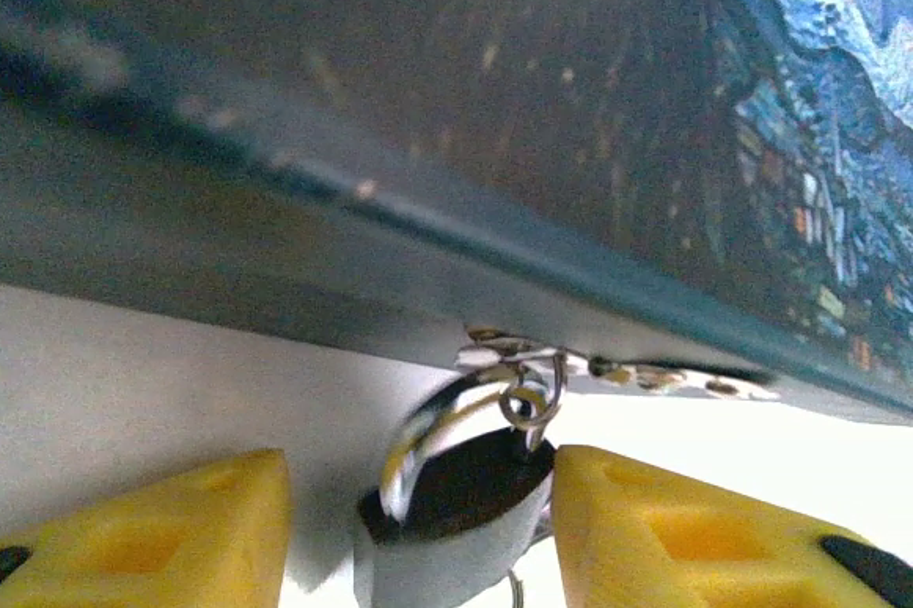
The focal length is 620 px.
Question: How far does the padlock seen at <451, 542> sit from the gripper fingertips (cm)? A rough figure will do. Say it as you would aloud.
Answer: One centimetre

